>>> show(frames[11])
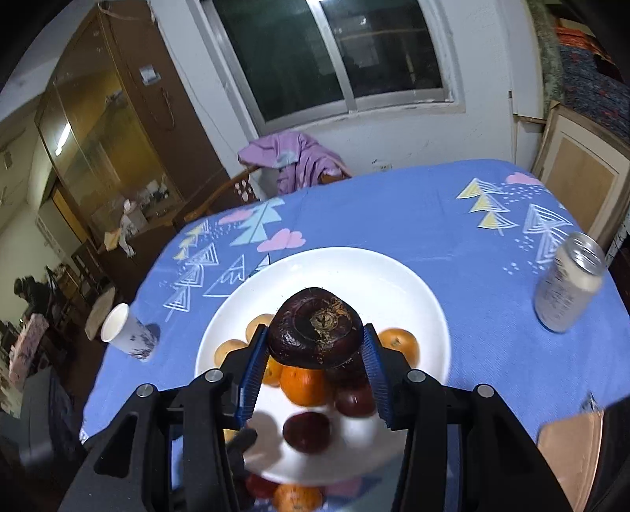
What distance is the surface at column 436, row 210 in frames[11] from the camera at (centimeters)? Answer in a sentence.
The surface at column 436, row 210 in frames[11] sits about 33.4cm away.
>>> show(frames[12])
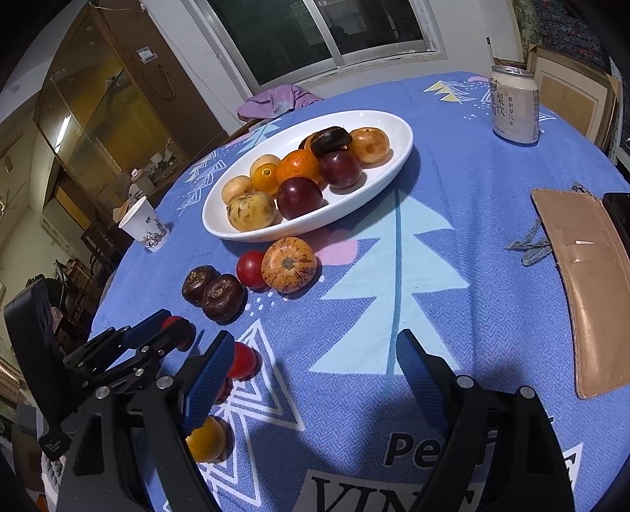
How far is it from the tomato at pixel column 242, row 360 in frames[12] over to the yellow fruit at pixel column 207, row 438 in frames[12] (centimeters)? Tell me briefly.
Just about 5.9cm.
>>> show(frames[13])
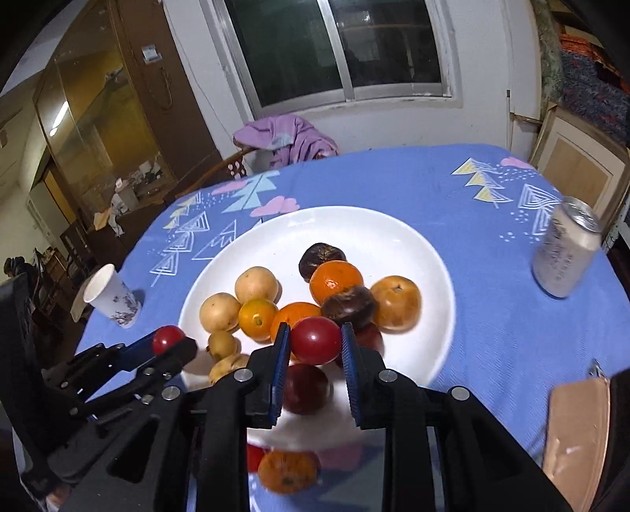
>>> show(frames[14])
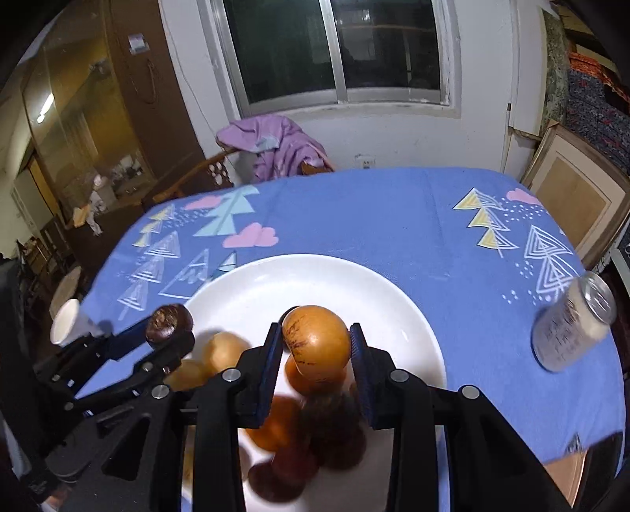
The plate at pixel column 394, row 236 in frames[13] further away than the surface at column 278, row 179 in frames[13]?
No.
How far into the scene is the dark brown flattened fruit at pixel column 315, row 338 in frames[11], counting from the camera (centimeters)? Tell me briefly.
10.6cm, roughly.
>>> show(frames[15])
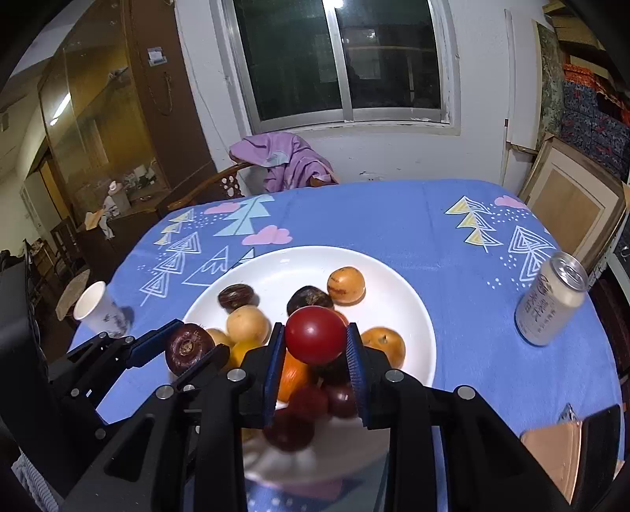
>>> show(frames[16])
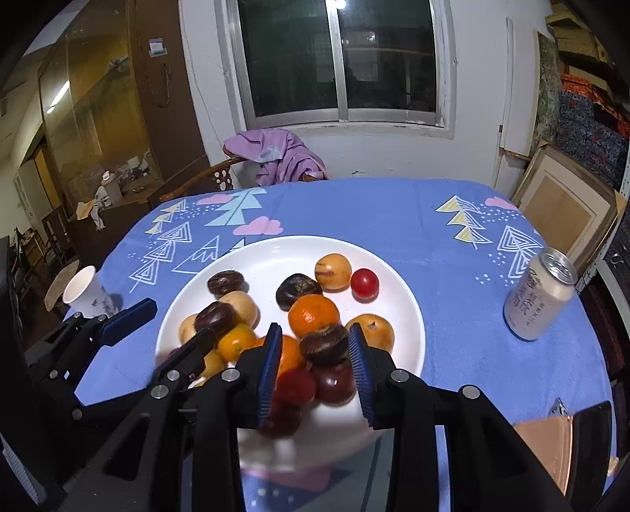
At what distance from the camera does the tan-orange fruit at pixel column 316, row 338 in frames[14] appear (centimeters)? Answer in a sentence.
The camera is 11.3cm from the tan-orange fruit at pixel column 316, row 338 in frames[14].
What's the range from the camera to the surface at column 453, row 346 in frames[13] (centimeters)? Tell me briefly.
It's about 17.2cm away.
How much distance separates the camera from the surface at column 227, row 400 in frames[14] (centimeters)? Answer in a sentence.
The camera is 6.5cm from the surface at column 227, row 400 in frames[14].
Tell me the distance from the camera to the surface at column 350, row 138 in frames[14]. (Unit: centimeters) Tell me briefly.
Somewhere near 105.9cm.
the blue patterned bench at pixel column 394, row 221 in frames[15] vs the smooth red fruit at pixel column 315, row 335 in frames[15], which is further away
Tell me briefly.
The blue patterned bench lies farther out.
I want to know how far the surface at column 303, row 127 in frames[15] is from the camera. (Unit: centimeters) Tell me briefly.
Roughly 118.3cm.
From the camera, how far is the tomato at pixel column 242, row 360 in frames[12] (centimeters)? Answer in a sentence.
The camera is 14.5cm from the tomato at pixel column 242, row 360 in frames[12].
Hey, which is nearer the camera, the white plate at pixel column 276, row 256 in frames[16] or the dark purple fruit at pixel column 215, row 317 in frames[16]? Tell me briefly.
Pretty sure it's the dark purple fruit.
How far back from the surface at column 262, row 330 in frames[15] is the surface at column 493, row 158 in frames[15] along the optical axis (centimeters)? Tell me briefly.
Estimated 73.2cm.
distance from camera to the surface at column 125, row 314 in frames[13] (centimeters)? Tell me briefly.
About 27.2cm from the camera.
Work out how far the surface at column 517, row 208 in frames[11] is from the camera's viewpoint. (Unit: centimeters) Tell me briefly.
Approximately 27.3cm.
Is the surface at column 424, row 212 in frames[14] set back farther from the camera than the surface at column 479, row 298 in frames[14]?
Yes.
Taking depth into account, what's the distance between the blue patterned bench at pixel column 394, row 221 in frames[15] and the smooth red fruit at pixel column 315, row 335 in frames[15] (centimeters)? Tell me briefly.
Close to 30.5cm.
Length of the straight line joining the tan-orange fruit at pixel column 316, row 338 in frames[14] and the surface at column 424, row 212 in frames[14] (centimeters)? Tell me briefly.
Approximately 27.6cm.
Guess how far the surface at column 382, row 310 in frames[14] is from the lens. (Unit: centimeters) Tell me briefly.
20.8cm, roughly.
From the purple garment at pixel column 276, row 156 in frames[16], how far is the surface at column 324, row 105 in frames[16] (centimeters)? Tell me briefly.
I'd say 52.7cm.
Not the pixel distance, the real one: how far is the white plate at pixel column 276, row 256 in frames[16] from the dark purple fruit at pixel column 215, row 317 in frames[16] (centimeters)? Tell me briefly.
approx 12.8cm
